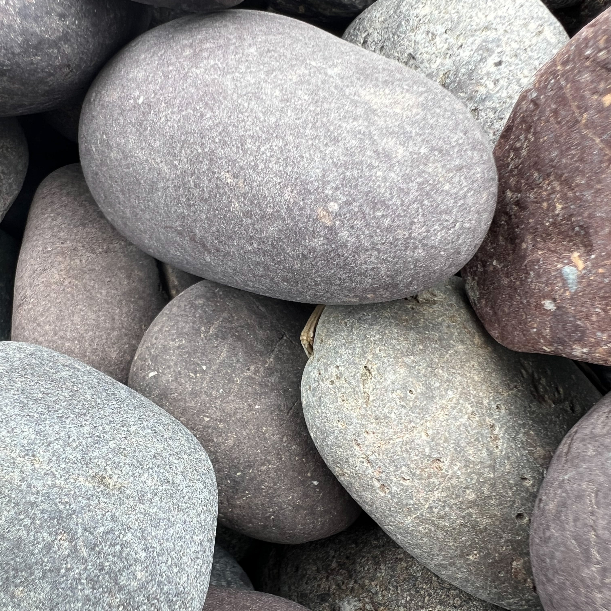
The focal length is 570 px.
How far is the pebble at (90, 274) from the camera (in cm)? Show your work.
Opposite edges: (80, 166), (12, 340)
Physical size: about 4.9 cm
Size in the image = sqrt((80 - 12)^2 + (340 - 166)^2) = 187 px
Distance from the camera = focal length * physical size / size in the image = 570 * 4.9 / 187 = 14.9 cm
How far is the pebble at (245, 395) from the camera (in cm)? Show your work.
Opposite edges: (203, 280), (278, 542)
Physical size: about 6.3 cm
Size in the image = sqrt((278 - 203)^2 + (542 - 280)^2) = 273 px
Distance from the camera = focal length * physical size / size in the image = 570 * 6.3 / 273 = 13.2 cm
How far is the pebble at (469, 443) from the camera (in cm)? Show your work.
Opposite edges: (327, 306), (539, 610)
Physical size: about 7.6 cm
Size in the image = sqrt((539 - 327)^2 + (610 - 306)^2) = 371 px
Distance from the camera = focal length * physical size / size in the image = 570 * 7.6 / 371 = 11.7 cm
